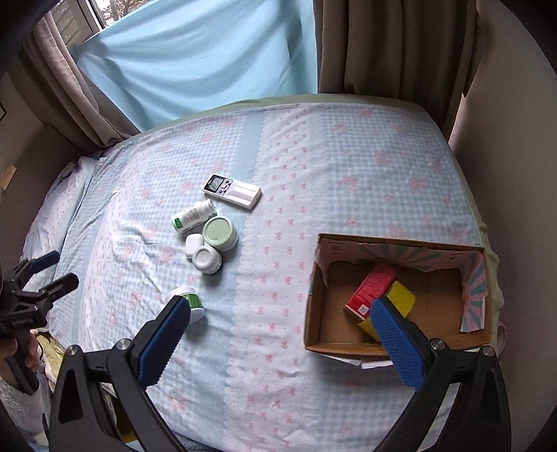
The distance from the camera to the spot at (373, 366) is 22.7 cm.
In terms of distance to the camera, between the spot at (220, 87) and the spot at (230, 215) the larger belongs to the spot at (220, 87).
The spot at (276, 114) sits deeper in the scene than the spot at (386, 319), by 51.4 cm.
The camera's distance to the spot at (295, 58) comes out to 67.8 cm.
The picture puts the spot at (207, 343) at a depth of 37.3 cm.
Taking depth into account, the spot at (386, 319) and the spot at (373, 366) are 20.4 cm apart.
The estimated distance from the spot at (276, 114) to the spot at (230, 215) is 38.0 cm.
